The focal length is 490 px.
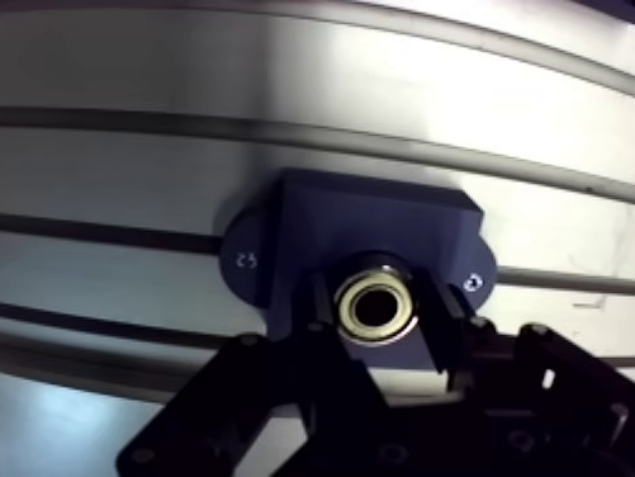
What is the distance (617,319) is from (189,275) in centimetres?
22.6

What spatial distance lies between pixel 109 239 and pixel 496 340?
0.525ft

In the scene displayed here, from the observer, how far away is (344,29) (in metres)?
0.168

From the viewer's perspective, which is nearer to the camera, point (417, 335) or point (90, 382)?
point (417, 335)

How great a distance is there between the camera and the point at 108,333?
8.60 inches

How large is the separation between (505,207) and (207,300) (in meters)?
0.137

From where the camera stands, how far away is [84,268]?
202 mm

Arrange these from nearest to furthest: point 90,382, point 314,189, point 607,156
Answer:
1. point 314,189
2. point 607,156
3. point 90,382

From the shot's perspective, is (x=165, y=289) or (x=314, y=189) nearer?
(x=314, y=189)

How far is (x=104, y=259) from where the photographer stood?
7.90 inches

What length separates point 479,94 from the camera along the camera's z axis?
180 millimetres

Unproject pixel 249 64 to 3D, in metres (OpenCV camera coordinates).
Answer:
(-0.025, -0.065, 0.171)

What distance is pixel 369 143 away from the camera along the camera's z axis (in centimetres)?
19.0

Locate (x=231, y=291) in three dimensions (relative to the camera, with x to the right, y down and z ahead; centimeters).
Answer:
(-3.8, 2.3, 21.0)

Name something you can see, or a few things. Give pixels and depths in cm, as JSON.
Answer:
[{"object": "dark blue housing", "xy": [377, 222], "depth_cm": 17.6}, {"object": "desk", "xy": [72, 171], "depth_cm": 18.3}]

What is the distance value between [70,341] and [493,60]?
0.233 m

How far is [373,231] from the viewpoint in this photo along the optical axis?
0.177 m

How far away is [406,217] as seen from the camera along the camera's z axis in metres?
0.176
